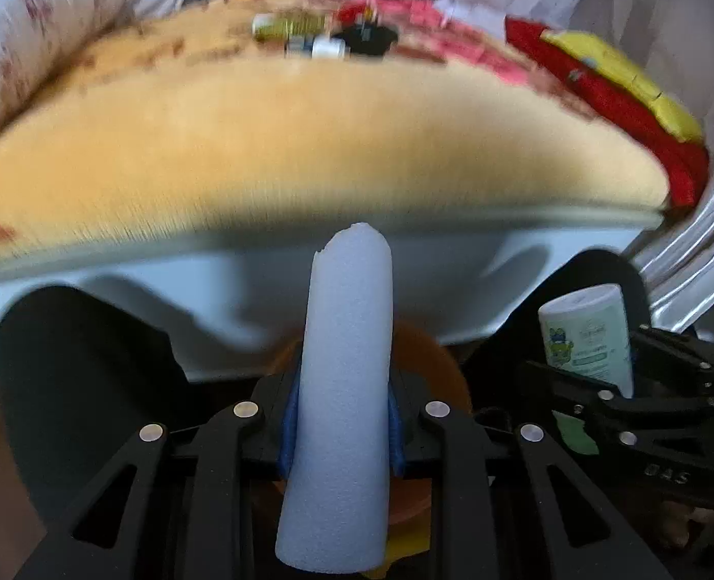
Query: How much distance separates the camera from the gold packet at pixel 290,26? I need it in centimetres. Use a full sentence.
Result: The gold packet at pixel 290,26 sits 25.1 centimetres from the camera.
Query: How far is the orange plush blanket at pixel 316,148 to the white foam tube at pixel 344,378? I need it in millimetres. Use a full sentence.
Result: The distance from the orange plush blanket at pixel 316,148 to the white foam tube at pixel 344,378 is 120 millimetres.
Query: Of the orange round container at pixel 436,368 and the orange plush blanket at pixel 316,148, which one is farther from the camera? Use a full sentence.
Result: Checking the orange plush blanket at pixel 316,148 against the orange round container at pixel 436,368, the farther from the camera turns out to be the orange round container.
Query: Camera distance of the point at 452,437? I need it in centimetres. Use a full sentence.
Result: The point at 452,437 has a depth from the camera of 6.9 centimetres.
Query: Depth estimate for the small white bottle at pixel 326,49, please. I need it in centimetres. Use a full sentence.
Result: The z-distance from the camera to the small white bottle at pixel 326,49 is 25.0 centimetres.
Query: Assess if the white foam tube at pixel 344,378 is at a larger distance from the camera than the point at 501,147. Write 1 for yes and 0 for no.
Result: 0
